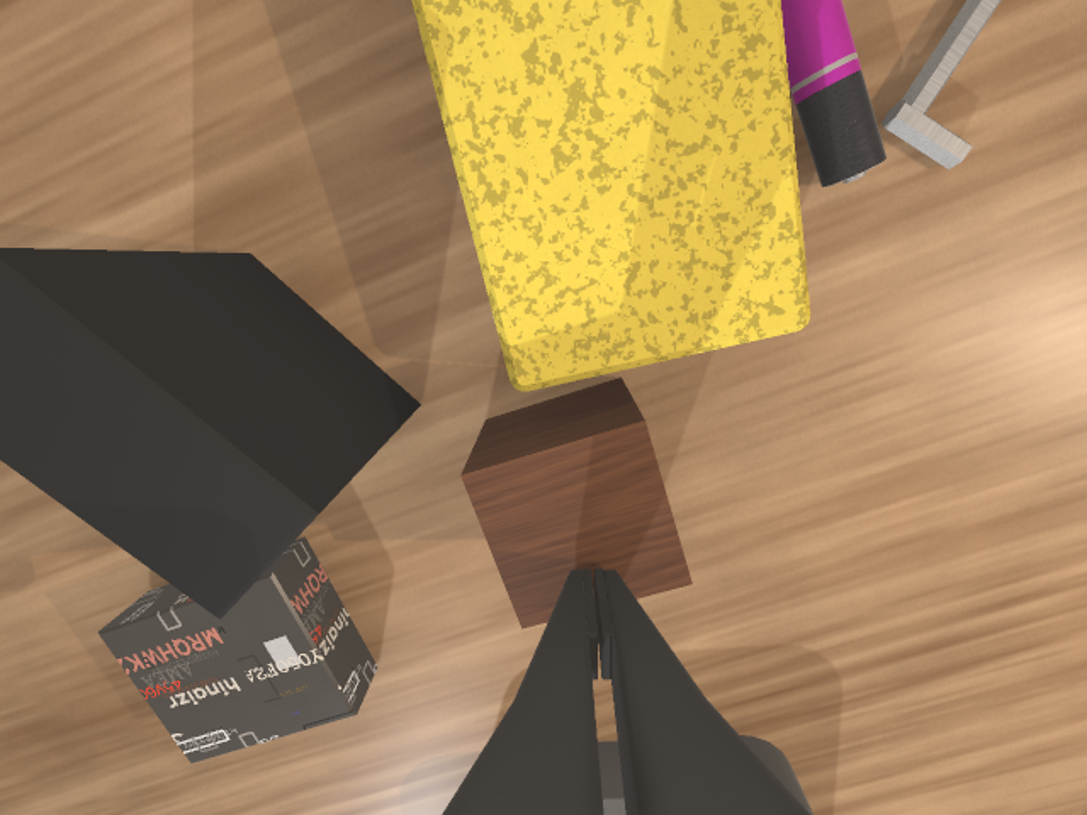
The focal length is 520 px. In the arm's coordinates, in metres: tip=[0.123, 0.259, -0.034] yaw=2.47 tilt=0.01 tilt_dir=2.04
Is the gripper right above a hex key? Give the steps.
Hex key: pixel (929, 85)
Spot straight below the gripper: (592, 583)
Gap right in the image ≈ 0.083 m
Gap up in the image ≈ 0.111 m
Image right, in the arm's axes = (cos(yaw), sin(yaw)) = (cos(2.47), sin(2.47)) = (-0.783, 0.622)
Image up, in the arm's axes = (-sin(yaw), cos(yaw)) = (-0.622, -0.783)
Move = gap right × image right + gap up × image up = 0.083 × (-0.783, 0.622) + 0.111 × (-0.622, -0.783) = (-0.134, -0.035) m
Goal = tip + move = (0.123, 0.259) + (-0.134, -0.035) = (-0.011, 0.224) m
Length of the move = √((-0.134)² + (-0.035)²) = 0.138 m
Lined up (within 0.02 m)? 0.138 ≥ 0.02, so no
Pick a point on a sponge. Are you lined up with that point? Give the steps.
Sponge: pixel (622, 175)
Spot straight below the gripper: (592, 583)
Gap right in the image ≈ 0.008 m
Gap up in the image ≈ 0.089 m
Image right, in the arm's axes = (cos(yaw), sin(yaw)) = (cos(2.47), sin(2.47)) = (-0.783, 0.622)
Image up, in the arm's axes = (-sin(yaw), cos(yaw)) = (-0.622, -0.783)
Move = gap right × image right + gap up × image up = 0.008 × (-0.783, 0.622) + 0.089 × (-0.622, -0.783) = (-0.062, -0.065) m
Goal = tip + move = (0.123, 0.259) + (-0.062, -0.065) = (0.061, 0.194) m
Length of the move = √((-0.062)² + (-0.065)²) = 0.090 m
Lined up (within 0.02 m)? 0.090 ≥ 0.02, so no
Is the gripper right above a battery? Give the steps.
Battery: pixel (829, 90)
Spot straight below the gripper: (592, 583)
Gap right in the image ≈ 0.056 m
Gap up in the image ≈ 0.108 m
Image right, in the arm's axes = (cos(yaw), sin(yaw)) = (cos(2.47), sin(2.47)) = (-0.783, 0.622)
Image up, in the arm's axes = (-sin(yaw), cos(yaw)) = (-0.622, -0.783)
Move = gap right × image right + gap up × image up = 0.056 × (-0.783, 0.622) + 0.108 × (-0.622, -0.783) = (-0.111, -0.050) m
Goal = tip + move = (0.123, 0.259) + (-0.111, -0.050) = (0.012, 0.209) m
Length of the move = √((-0.111)² + (-0.050)²) = 0.122 m
Lined up (within 0.02 m)? 0.122 ≥ 0.02, so no
